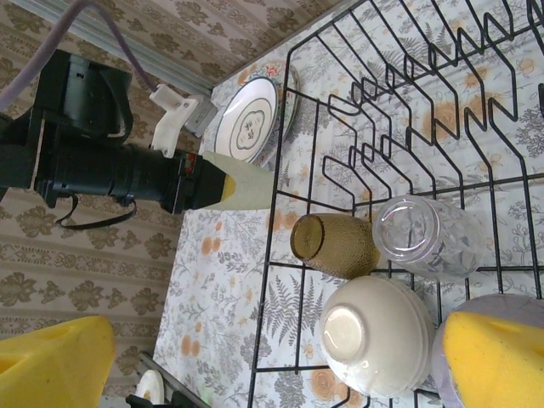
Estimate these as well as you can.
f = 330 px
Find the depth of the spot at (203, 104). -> 355 mm
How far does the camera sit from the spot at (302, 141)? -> 558 mm
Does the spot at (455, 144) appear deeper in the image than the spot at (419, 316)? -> yep
